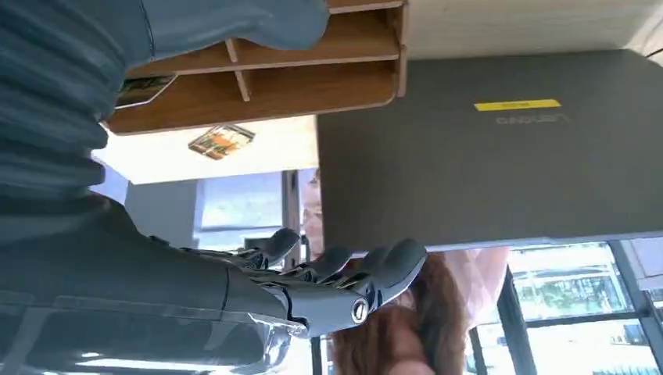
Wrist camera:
### Find the depth of the spot at pixel (x=625, y=345). Give it in millimeters.
3214 mm

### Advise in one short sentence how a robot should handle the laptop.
Grip it gently and avoid squeezing or bending its screen.

### Say the depth of the spot at (x=144, y=87). Give it in millimeters.
196 mm

### What's the depth to the grey laptop lid at (x=500, y=149) in millimeters?
252 mm

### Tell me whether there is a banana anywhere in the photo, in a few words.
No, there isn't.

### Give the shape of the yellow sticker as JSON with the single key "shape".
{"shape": "rectangle"}

